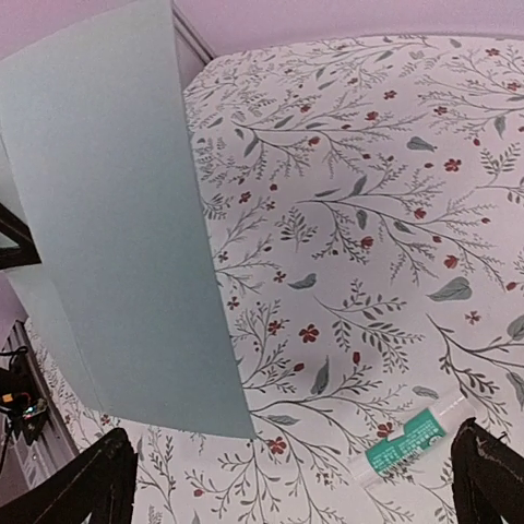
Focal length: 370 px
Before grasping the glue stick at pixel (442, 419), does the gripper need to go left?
Nope
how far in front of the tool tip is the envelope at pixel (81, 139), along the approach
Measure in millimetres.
Estimated 70 millimetres.
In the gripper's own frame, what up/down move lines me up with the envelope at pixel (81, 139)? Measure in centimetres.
For the arm to point straight at the envelope at pixel (81, 139), its up/down shift in the gripper's frame is 7.7 centimetres up.
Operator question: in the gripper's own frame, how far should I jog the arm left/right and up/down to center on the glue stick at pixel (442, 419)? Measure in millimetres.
The gripper should go 104 millimetres right and 105 millimetres down.
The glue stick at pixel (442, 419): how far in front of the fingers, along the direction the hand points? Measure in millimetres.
91 millimetres in the pointing direction.
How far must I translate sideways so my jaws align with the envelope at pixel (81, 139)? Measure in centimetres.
My estimate is 8.1 centimetres left.
